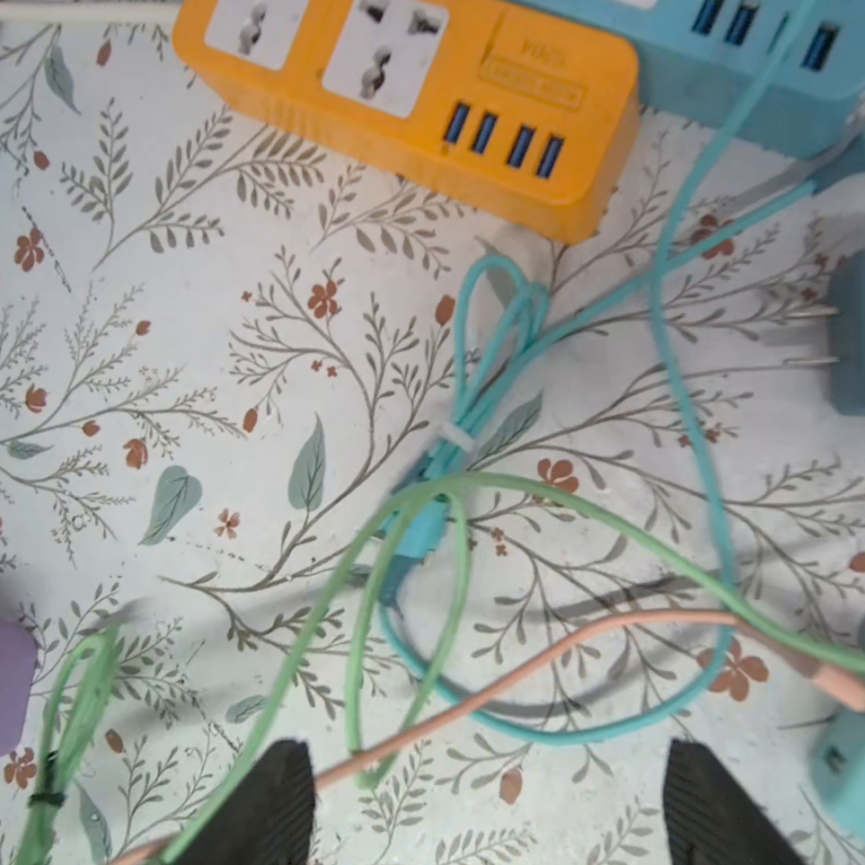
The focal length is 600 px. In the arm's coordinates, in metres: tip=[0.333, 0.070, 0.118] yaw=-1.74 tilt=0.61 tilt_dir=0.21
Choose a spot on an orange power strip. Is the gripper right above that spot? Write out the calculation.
Orange power strip: at (408, 75)
Where the gripper would land: (570, 638)
Error right in the image ~ -0.047 m
Error up in the image ~ 0.166 m
Image right, in the arm's axes = (cos(yaw), sin(yaw)) = (cos(-1.74), sin(-1.74)) = (-0.168, -0.986)
Image up, in the arm's axes = (-sin(yaw), cos(yaw)) = (0.986, -0.168)
Move = error right * image right + error up * image up = -0.047 * (-0.168, -0.986) + 0.166 * (0.986, -0.168) = (0.172, 0.018) m
Goal = tip + move = (0.333, 0.070) + (0.172, 0.018) = (0.505, 0.088) m
Length of the move = sqrt(0.172**2 + 0.018**2) = 0.173 m
Lined up (within 0.02 m)? 0.173 >= 0.02, so no
